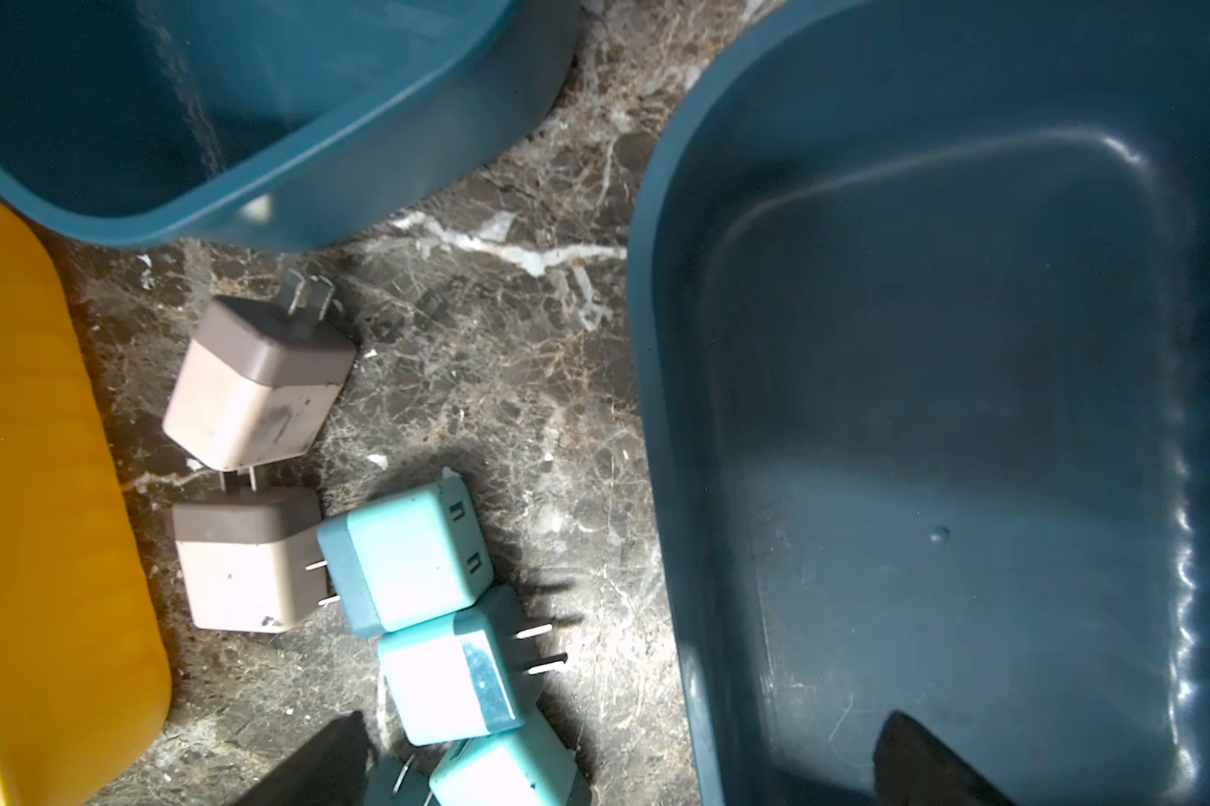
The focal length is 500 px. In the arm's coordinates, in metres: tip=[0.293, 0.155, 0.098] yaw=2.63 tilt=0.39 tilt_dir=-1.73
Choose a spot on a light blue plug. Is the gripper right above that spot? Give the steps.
Light blue plug: at (408, 559)
Where the gripper would land: (649, 576)
Offset right in the picture ≈ -0.077 m
Offset up in the picture ≈ 0.010 m
Picture right, in the arm's axes = (cos(yaw), sin(yaw)) = (cos(2.63), sin(2.63)) = (-0.872, 0.490)
Picture up, in the arm's axes = (-sin(yaw), cos(yaw)) = (-0.490, -0.872)
Move = offset right × picture right + offset up × picture up = -0.077 × (-0.872, 0.490) + 0.010 × (-0.490, -0.872) = (0.062, -0.046) m
Goal = tip + move = (0.293, 0.155) + (0.062, -0.046) = (0.355, 0.109) m
Distance to move = √(0.062² + (-0.046)²) = 0.077 m
Lined up (within 0.02 m)? 0.077 ≥ 0.02, so no
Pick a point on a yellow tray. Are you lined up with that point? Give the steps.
Yellow tray: at (35, 661)
Where the gripper would land: (649, 576)
Offset right in the picture ≈ -0.197 m
Offset up in the picture ≈ -0.022 m
Picture right, in the arm's axes = (cos(yaw), sin(yaw)) = (cos(2.63), sin(2.63)) = (-0.872, 0.490)
Picture up, in the arm's axes = (-sin(yaw), cos(yaw)) = (-0.490, -0.872)
Move = offset right × picture right + offset up × picture up = -0.197 × (-0.872, 0.490) + (-0.022) × (-0.490, -0.872) = (0.183, -0.077) m
Goal = tip + move = (0.293, 0.155) + (0.183, -0.077) = (0.476, 0.078) m
Distance to move = √(0.183² + (-0.077)²) = 0.199 m
Lined up (within 0.02 m)? 0.199 ≥ 0.02, so no
